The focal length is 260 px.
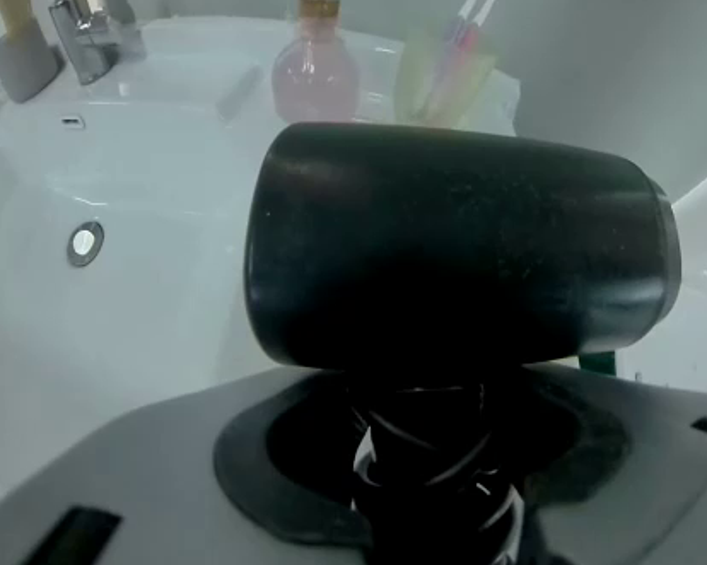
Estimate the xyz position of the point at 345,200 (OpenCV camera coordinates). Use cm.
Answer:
(-0.2, -2.0, 6.2)

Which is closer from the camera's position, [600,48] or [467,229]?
[467,229]

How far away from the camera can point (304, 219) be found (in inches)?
2.57

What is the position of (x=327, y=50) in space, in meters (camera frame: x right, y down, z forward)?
(-0.032, -0.177, 0.156)

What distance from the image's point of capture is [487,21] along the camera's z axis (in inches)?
8.54

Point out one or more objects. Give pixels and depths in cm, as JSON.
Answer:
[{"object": "black dryer", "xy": [458, 244], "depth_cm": 5.8}]

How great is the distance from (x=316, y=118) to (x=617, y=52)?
495mm

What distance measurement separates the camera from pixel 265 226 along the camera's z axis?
6.8 cm

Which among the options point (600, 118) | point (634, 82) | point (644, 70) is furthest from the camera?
point (600, 118)

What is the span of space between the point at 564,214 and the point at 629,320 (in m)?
0.05

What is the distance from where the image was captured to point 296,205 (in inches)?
2.58

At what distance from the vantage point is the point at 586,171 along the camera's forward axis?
50mm

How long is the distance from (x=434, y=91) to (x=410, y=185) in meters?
0.20

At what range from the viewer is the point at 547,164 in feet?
0.17

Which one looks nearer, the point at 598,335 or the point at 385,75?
the point at 598,335

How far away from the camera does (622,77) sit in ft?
0.63

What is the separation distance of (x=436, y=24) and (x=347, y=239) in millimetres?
418

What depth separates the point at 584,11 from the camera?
13.9 centimetres
